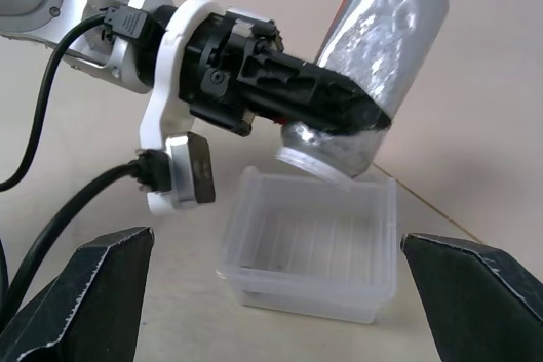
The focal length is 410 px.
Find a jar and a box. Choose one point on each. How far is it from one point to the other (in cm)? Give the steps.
Jar: at (375, 38), depth ≈ 19.5 cm
Box: at (313, 248), depth ≈ 27.9 cm
Difference across the image ≈ 11.2 cm
Depth difference = 27.9 - 19.5 = 8.4 cm
Total distance = √(difference across the image² + depth difference²) = √(11.2² + 8.4²) = 14.0 cm
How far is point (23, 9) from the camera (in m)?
0.22
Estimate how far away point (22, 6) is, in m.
0.22
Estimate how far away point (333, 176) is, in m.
0.20
